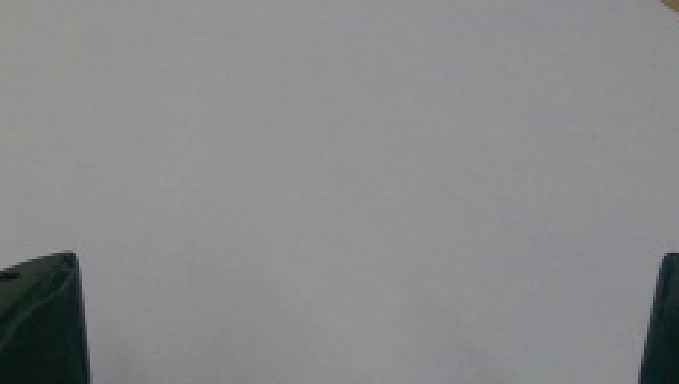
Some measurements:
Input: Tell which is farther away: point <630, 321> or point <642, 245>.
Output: point <642, 245>
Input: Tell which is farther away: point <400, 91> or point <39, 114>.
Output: point <400, 91>
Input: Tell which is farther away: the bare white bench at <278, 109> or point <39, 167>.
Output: the bare white bench at <278, 109>
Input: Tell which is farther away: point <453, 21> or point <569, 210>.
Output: point <453, 21>
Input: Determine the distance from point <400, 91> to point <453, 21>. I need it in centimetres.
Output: 7.2 cm
